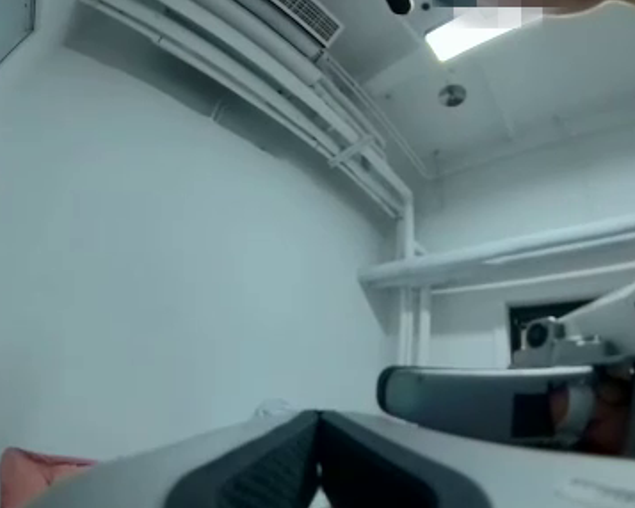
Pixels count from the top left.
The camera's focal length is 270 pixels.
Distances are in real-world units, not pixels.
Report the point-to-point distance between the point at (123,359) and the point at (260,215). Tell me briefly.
About 1.13 m.
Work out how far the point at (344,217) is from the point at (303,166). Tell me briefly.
Somewhere around 0.56 m.
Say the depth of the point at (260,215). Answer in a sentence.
I'd say 1.70 m.
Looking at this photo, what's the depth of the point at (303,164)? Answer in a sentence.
The camera is 2.08 m from the point at (303,164).
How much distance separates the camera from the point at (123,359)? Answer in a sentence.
Its depth is about 0.98 m.
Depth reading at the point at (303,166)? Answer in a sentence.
It's 2.08 m away.
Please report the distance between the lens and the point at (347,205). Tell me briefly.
Estimated at 2.39 m.
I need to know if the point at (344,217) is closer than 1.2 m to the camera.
Nope
